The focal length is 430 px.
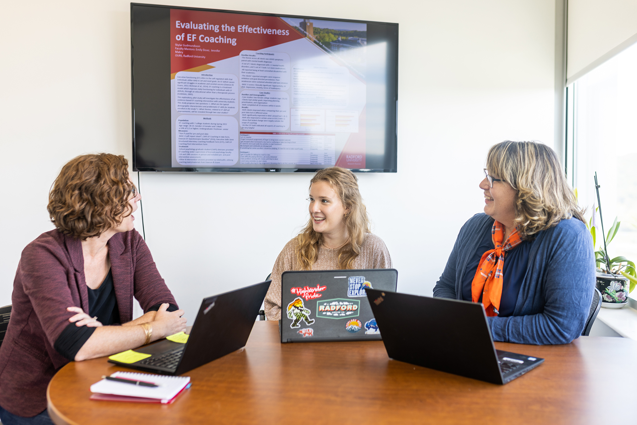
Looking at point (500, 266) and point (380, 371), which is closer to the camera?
point (380, 371)

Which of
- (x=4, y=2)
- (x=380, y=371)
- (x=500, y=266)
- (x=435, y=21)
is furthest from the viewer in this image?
(x=435, y=21)

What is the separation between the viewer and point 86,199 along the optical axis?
57.2 inches

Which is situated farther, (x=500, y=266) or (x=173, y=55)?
(x=173, y=55)

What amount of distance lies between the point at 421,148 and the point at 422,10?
880 millimetres

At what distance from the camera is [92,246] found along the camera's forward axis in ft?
5.13

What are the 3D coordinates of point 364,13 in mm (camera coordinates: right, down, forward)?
(290, -1261, 2738)

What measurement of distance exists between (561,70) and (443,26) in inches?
33.9

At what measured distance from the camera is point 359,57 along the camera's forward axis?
2717mm

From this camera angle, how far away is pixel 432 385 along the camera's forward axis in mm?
1093

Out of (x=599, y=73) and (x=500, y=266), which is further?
(x=599, y=73)

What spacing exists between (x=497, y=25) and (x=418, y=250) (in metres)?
1.57

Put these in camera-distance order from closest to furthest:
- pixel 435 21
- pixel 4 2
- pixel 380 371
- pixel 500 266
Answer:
pixel 380 371, pixel 500 266, pixel 4 2, pixel 435 21

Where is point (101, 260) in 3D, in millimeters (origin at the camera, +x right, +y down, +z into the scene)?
(-812, 178, 1615)

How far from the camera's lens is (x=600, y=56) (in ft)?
7.91

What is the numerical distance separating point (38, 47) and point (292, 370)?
233cm

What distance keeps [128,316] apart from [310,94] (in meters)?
1.66

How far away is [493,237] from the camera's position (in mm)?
1766

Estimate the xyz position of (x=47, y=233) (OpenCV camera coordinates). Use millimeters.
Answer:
(-937, 73, 1498)

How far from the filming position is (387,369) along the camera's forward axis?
1188mm

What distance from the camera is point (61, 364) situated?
139 centimetres

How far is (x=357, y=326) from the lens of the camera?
1389 mm

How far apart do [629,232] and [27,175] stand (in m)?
3.34
